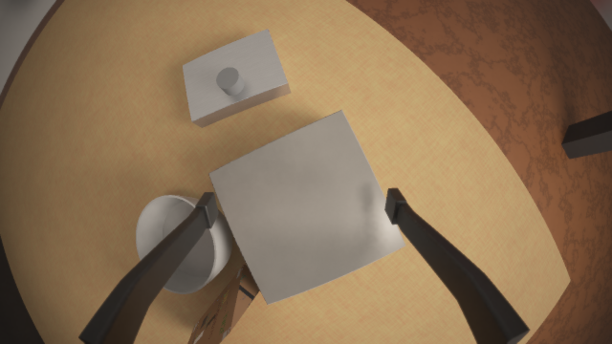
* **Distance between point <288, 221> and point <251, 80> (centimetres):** 13.2
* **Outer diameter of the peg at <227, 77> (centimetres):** 2.2
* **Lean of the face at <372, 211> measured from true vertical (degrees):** 90
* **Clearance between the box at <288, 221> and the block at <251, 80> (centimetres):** 4.9
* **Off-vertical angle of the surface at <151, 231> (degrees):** 4
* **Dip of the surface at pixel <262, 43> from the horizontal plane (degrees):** 0
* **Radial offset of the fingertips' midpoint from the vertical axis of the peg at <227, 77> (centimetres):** 12.7
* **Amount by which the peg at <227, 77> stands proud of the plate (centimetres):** 1.7
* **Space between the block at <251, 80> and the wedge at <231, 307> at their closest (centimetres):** 14.4
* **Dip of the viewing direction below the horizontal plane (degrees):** 83
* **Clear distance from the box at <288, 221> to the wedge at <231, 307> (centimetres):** 0.6
